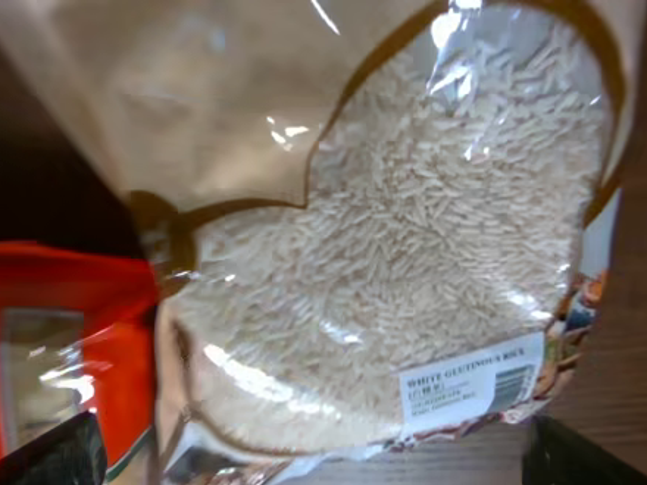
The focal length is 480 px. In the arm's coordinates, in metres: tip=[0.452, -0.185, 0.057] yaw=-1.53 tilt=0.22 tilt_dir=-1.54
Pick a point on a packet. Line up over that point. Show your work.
Packet: pixel (0, 335)
Spot straight below the gripper: (287, 346)
Error right in the image ~ -0.065 m
Error up in the image ~ 0.012 m
Image right, in the arm's axes = (cos(yaw), sin(yaw)) = (cos(-1.53), sin(-1.53)) = (0.041, -0.999)
Image up, in the arm's axes = (-sin(yaw), cos(yaw)) = (0.999, 0.041)
Move = error right * image right + error up * image up = -0.065 * (0.041, -0.999) + 0.012 * (0.999, 0.041) = (0.009, 0.065) m
New position = tip + move = (0.452, -0.185) + (0.009, 0.065) = (0.461, -0.120) m
Length of the move = sqrt(0.009**2 + 0.065**2) = 0.066 m
Already lined up (within 0.02 m)? 0.066 >= 0.02, so no
